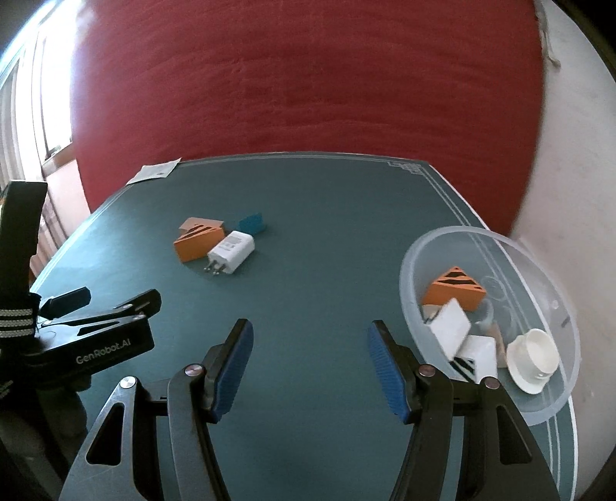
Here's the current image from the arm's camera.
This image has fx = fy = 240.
Prompt: Suppose the brown block at 456,284 leans over sideways onto the white charger plug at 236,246. Which side of the brown block at 456,284 should be propped, right or left, camera's view?
Options: right | left
Response: left

Prompt: Which side of the brown block at 456,284 would you tap to send it toward the middle of the picture, left or right?
Options: right | left
Response: right

